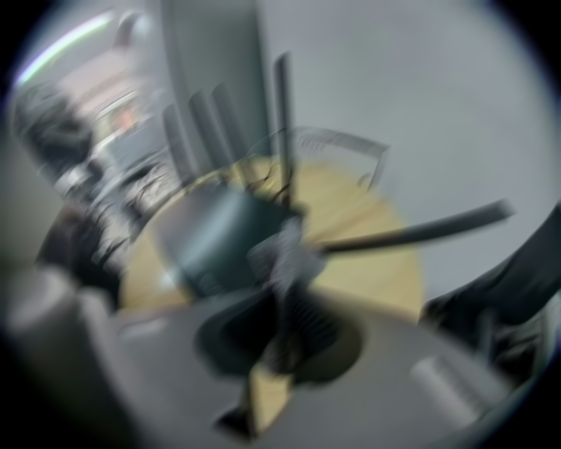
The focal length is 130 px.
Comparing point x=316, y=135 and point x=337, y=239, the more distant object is point x=316, y=135.
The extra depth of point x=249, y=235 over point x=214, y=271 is 30 mm.
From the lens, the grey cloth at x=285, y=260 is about 106 mm away.
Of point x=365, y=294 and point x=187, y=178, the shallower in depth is point x=365, y=294.
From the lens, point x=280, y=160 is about 402 mm away.
